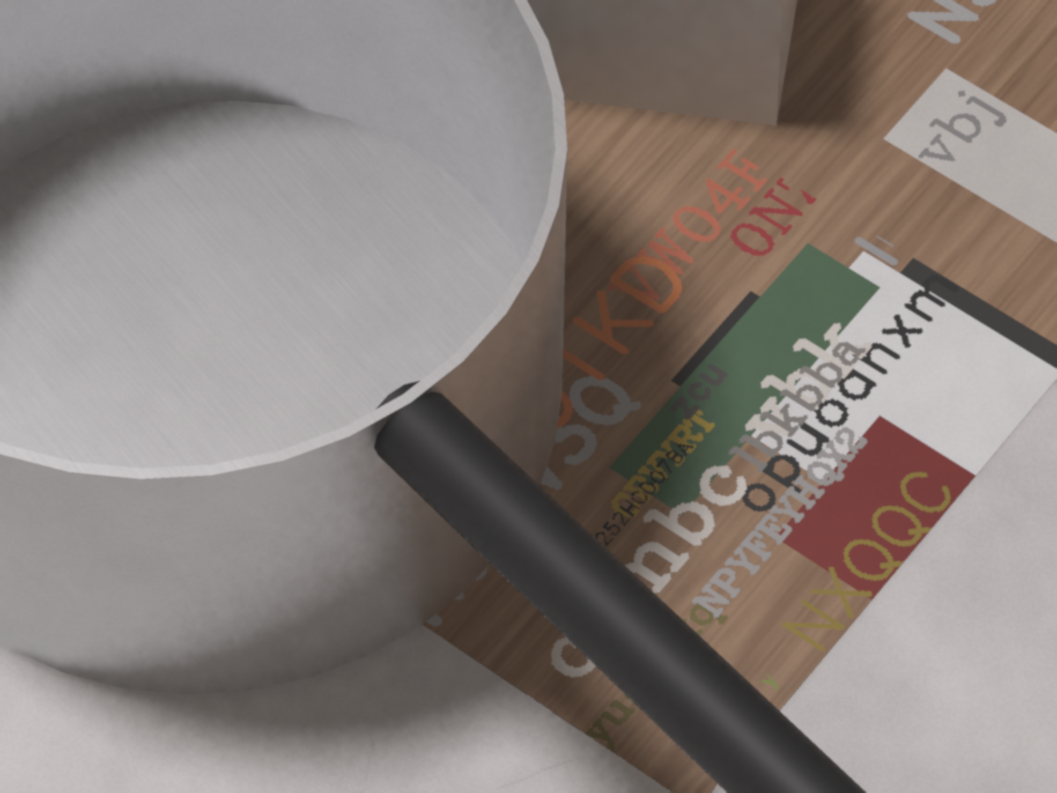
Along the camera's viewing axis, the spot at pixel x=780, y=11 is 120.1 centimetres out.
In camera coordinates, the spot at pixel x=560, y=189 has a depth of 109.6 centimetres.
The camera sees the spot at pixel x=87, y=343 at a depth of 120.7 centimetres.
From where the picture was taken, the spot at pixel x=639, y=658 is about 100.5 centimetres away.
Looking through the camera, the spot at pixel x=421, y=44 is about 119.5 centimetres away.
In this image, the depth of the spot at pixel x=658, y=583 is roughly 116.7 centimetres.
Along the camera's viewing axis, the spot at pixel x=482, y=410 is 110.0 centimetres out.
